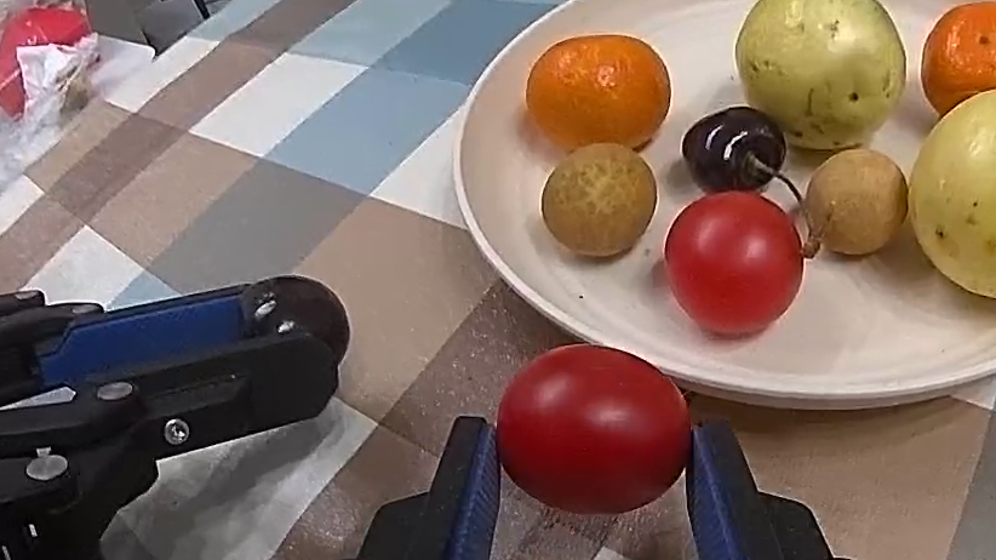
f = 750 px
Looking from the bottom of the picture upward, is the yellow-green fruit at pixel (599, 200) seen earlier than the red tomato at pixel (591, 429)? no
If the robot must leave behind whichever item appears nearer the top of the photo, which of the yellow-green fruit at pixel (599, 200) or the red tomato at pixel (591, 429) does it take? the red tomato
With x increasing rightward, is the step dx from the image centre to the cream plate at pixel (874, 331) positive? yes
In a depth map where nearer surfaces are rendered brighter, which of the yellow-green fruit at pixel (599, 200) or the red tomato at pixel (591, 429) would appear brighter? the red tomato
